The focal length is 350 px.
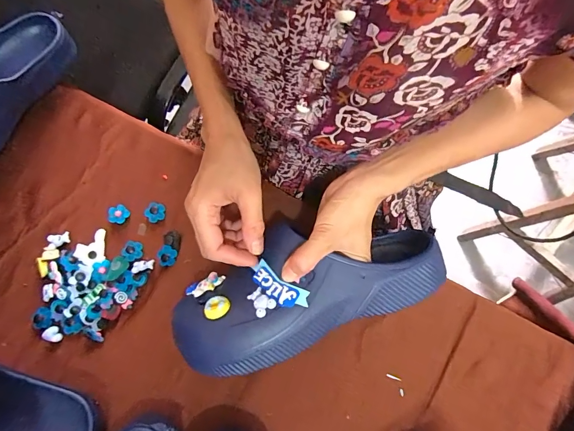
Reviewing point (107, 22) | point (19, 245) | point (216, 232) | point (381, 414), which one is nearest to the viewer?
point (216, 232)

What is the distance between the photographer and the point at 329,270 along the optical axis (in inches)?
12.62

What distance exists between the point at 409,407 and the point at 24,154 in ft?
1.916

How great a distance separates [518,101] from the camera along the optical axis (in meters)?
0.340

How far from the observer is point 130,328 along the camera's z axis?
0.427 m

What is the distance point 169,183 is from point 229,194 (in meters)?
0.179

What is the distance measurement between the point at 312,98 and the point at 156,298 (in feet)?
0.987

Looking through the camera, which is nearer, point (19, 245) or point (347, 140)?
point (347, 140)

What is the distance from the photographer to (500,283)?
1.054 meters

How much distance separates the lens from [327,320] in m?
0.319

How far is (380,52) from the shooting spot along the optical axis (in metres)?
0.234

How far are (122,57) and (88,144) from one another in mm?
508

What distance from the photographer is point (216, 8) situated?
286 millimetres

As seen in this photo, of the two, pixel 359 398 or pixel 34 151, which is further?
pixel 34 151

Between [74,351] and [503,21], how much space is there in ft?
1.695

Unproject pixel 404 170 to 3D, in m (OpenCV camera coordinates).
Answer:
(0.111, -0.042, 0.334)

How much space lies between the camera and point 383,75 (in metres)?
0.240

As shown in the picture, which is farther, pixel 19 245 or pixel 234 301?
pixel 19 245

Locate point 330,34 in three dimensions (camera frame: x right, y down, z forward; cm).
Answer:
(3.0, -12.5, 24.4)

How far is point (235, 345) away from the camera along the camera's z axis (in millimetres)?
310

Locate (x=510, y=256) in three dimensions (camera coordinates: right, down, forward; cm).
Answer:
(66.4, 12.1, 105.6)

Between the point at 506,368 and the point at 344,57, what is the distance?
0.375 meters

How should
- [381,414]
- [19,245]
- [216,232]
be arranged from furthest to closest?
1. [19,245]
2. [381,414]
3. [216,232]
